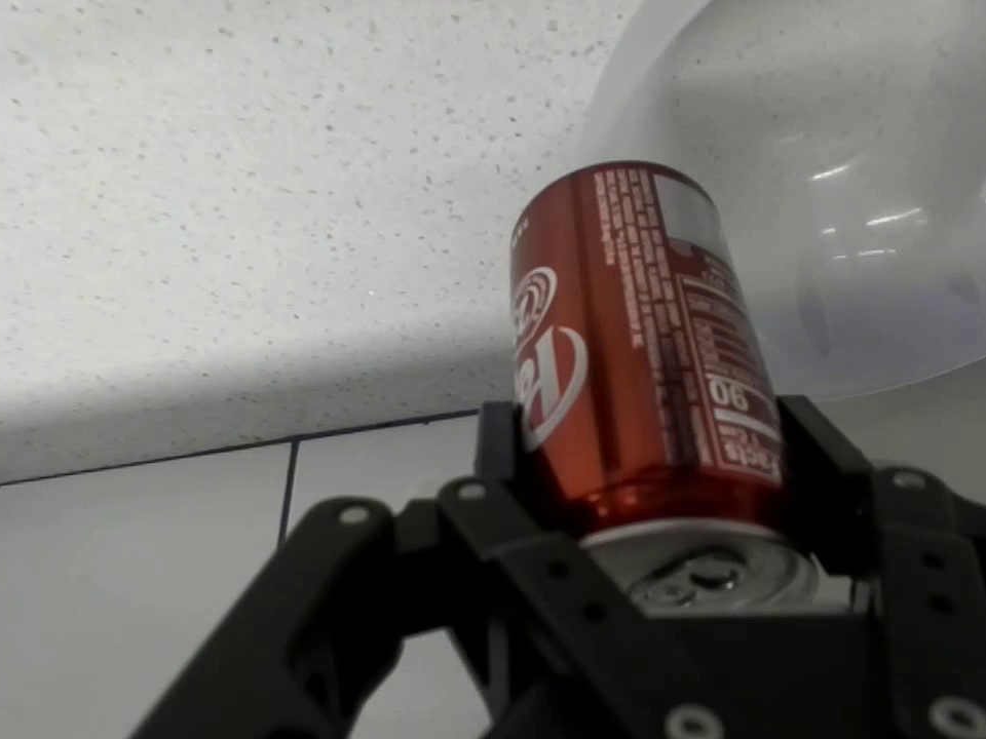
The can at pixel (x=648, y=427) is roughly 5.1 cm across.
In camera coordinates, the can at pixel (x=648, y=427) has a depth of 13.5 cm.
